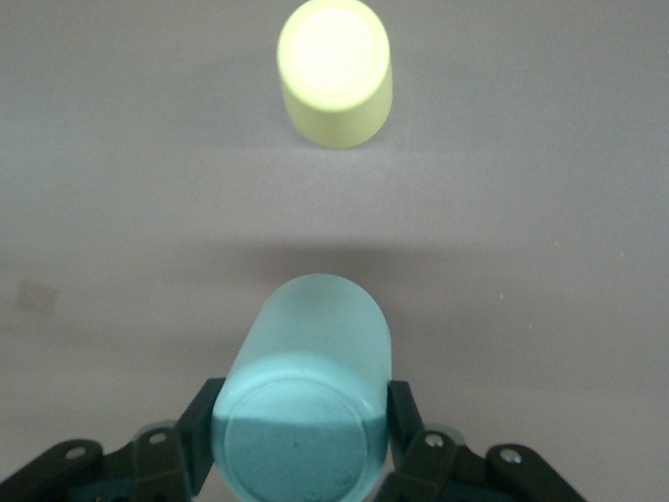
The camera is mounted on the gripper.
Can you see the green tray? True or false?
false

What's the camera's distance to the spot at pixel [494, 93], in millimeters?
279 millimeters

From this vantage point, how far off is the spot at pixel [556, 220], in millimeters?
289 millimeters

Give the pixel coordinates of the yellow cup.
[335, 71]

Give a pixel on a pale green cup, and its distance along the optical axis in millimeters.
[307, 403], 120 millimeters

